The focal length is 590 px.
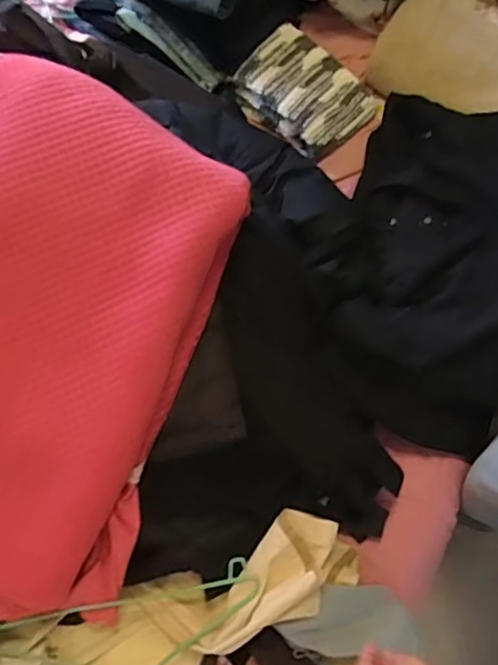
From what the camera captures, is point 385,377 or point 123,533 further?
point 385,377

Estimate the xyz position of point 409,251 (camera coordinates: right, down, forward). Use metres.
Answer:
(0.274, -0.139, 0.991)

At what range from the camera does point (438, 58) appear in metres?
1.120

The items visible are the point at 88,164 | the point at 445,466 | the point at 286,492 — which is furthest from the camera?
the point at 445,466

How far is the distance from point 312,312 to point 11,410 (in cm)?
46.9

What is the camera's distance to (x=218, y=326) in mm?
900

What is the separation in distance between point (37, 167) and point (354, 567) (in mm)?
739

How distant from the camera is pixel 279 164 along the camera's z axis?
1009 mm

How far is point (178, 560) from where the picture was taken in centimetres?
83.6

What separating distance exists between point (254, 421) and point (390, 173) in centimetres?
51.9

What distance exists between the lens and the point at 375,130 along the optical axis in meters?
1.170

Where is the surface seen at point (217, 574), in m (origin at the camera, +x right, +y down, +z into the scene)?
(-0.043, 0.333, 0.835)

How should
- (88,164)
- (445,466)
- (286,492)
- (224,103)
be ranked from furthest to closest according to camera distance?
1. (224,103)
2. (445,466)
3. (286,492)
4. (88,164)

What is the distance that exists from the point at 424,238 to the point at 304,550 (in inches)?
21.24

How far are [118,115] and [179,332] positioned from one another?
31.5 cm

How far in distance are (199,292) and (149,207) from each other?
132mm

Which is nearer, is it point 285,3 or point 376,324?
point 376,324

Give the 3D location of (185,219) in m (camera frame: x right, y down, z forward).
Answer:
(-0.083, -0.152, 0.787)

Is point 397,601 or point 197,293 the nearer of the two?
point 197,293

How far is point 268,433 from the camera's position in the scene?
897 millimetres

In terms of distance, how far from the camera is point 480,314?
94.5 cm

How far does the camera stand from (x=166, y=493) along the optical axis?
2.775 ft

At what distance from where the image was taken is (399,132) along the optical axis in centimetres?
112.2
